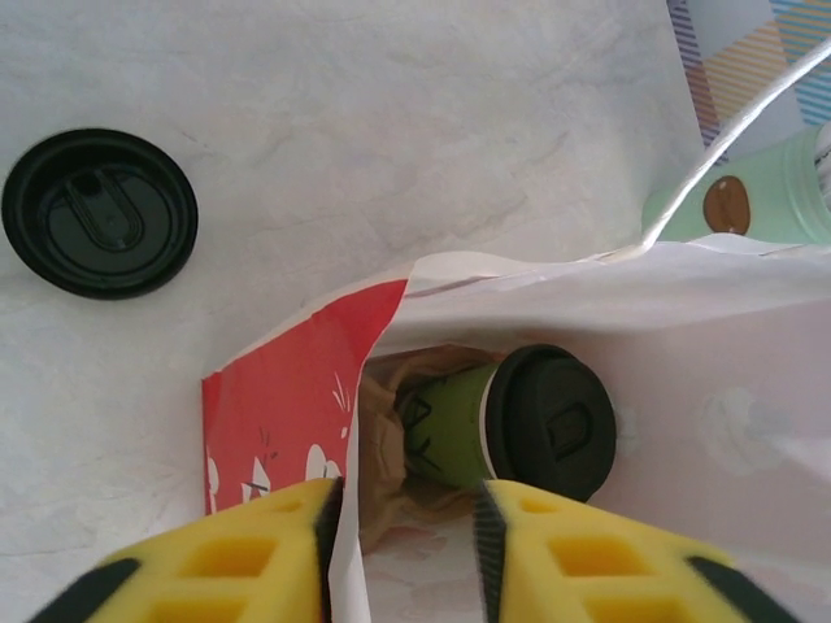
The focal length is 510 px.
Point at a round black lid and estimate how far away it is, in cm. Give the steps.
Location: (100, 212)
Edges: (99, 129), (99, 299)
Size in the image = 299 - 129 = 170 px
True size ≈ 8.9 cm
Depth = focal length * true size / size in the image = 510 * 8.9 / 170 = 26.7 cm
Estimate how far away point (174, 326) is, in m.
0.305
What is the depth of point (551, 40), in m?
0.513
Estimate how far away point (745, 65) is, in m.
0.637
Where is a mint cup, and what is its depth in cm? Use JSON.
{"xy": [766, 195], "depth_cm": 43.0}
